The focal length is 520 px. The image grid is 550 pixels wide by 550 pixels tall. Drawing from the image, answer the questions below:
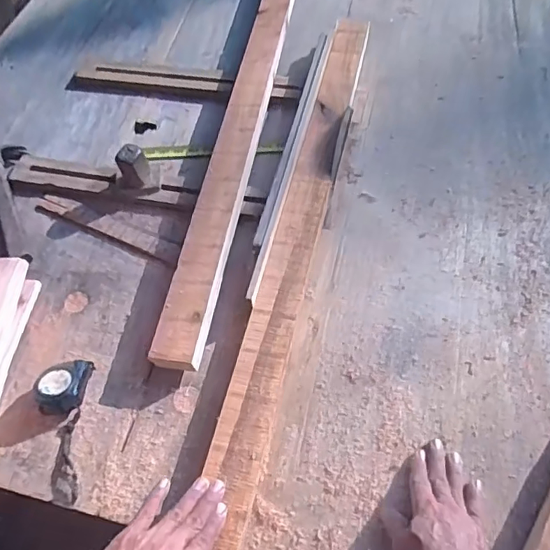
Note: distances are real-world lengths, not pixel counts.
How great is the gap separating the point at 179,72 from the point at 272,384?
2.330 feet

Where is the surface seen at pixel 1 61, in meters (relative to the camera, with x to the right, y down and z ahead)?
(-0.591, -0.463, 1.114)

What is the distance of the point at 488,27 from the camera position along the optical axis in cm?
104.8

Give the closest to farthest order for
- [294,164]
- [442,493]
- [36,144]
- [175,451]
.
[442,493]
[175,451]
[294,164]
[36,144]

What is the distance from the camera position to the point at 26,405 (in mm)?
662

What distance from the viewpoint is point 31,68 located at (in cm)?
108.6

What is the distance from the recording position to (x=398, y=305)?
2.303 ft

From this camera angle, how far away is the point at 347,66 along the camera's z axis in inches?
37.20

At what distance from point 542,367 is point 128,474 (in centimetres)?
52.1

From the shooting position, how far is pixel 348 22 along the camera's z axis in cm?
100.3

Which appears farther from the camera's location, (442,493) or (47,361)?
(47,361)

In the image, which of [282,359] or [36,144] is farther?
[36,144]

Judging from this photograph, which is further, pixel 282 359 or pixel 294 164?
pixel 294 164

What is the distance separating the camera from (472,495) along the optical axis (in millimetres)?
560

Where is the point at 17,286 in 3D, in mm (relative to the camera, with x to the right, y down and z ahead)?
(-361, 16, 721)

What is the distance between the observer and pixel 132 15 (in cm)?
116.6

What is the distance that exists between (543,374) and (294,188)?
0.42 m

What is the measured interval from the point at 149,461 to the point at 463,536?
1.155 ft

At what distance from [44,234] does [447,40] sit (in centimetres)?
85.4

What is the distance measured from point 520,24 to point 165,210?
81.5 cm

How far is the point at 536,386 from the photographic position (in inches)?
24.81

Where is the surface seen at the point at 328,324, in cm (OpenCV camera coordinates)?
(7.2, 6.7, 69.6)

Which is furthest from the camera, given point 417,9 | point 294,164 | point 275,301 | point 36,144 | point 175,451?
point 417,9
